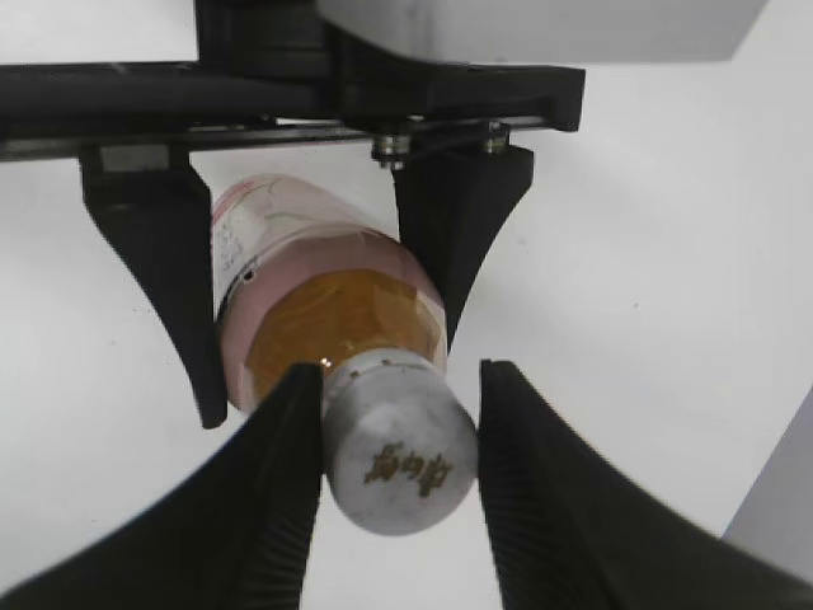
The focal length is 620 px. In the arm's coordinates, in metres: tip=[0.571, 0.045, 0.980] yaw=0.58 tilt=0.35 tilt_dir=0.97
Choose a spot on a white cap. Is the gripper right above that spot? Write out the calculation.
White cap: at (400, 463)
Spot straight below the gripper: (403, 412)
Error right in the picture ≈ -0.004 m
Error up in the picture ≈ -0.004 m
Picture right, in the arm's axes = (cos(yaw), sin(yaw)) = (cos(0.58), sin(0.58)) = (0.836, 0.548)
Picture up, in the arm's axes = (-sin(yaw), cos(yaw)) = (-0.548, 0.836)
Move = error right * picture right + error up * picture up = -0.004 * (0.836, 0.548) + (-0.004) * (-0.548, 0.836) = (-0.001, -0.006) m
Goal = tip + move = (0.571, 0.045) + (-0.001, -0.006) = (0.570, 0.039) m
Length of the move = sqrt((-0.001)^2 + (-0.006)^2) = 0.006 m
Lined up (within 0.02 m)? 0.006 < 0.02, so yes
